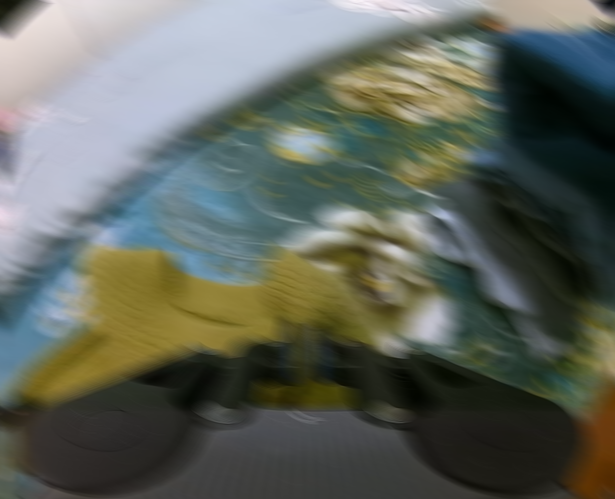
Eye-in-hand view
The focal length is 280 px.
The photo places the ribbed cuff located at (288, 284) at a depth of 5.9 inches.
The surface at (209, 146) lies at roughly 14.6 inches from the camera.
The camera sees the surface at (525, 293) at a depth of 7.6 inches.
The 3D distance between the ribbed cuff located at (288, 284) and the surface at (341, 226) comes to 5.8 inches.
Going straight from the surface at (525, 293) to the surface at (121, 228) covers 18.6 inches.
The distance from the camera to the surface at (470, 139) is 12.1 inches.
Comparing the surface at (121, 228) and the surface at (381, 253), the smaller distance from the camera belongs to the surface at (381, 253).
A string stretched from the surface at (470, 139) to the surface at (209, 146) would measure 14.1 inches.
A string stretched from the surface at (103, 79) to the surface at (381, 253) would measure 35.4 inches.
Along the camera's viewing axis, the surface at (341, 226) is 11.1 inches out.
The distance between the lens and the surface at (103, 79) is 22.0 inches.
